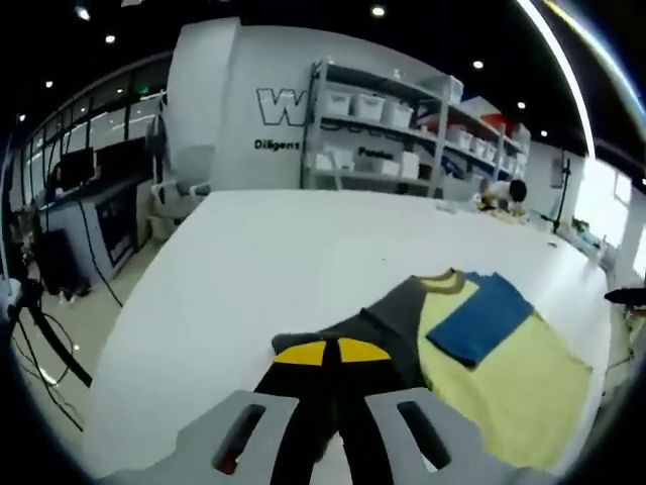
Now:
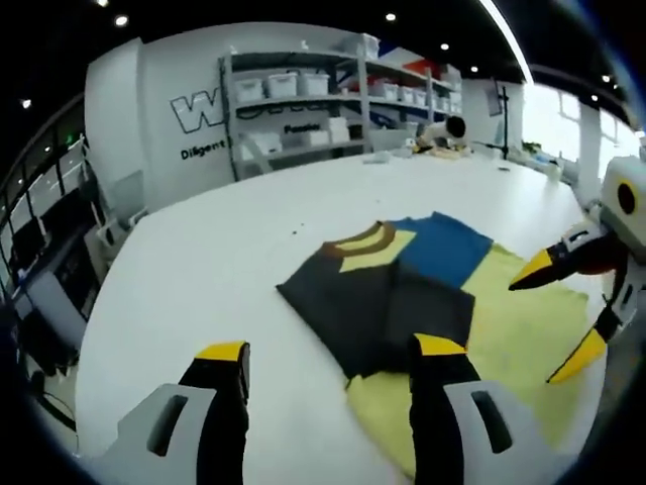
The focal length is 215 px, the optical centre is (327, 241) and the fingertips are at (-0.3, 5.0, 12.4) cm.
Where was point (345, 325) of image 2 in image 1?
[412, 357]
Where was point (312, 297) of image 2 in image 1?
[393, 324]
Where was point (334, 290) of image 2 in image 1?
[413, 321]
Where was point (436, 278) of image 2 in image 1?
[485, 328]
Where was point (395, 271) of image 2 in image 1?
[459, 315]
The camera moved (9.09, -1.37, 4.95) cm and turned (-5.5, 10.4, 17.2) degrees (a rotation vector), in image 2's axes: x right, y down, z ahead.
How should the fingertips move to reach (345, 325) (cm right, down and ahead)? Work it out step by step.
Same point in image 1: (412, 357)
Lens distortion: too large to triangulate
Depth by eye ≈ 20.7 cm
Right of the camera ≈ 1.9 cm
Down from the camera ≈ 8.5 cm
From the fingertips = (right, down, depth) - fingertips = (1.9, 8.5, 20.7) - (-0.3, 5.0, 12.4) = (2.2, 3.5, 8.3) cm
Between the fingers? no
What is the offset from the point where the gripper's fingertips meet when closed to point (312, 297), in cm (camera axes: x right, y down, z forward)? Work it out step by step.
Same point in image 1: (393, 324)
Lens distortion: too large to triangulate
Depth by eye ≈ 24.7 cm
Right of the camera = (x - centre x) · depth / focal length = (312 - 327) · 24.7 / 215 = -1.7 cm
Down from the camera = (y - centre y) · depth / focal length = (297 - 241) · 24.7 / 215 = 6.4 cm
From the fingertips = (right, down, depth) - fingertips = (-1.7, 6.4, 24.7) - (-0.3, 5.0, 12.4) = (-1.4, 1.4, 12.3) cm
Between the fingers? no
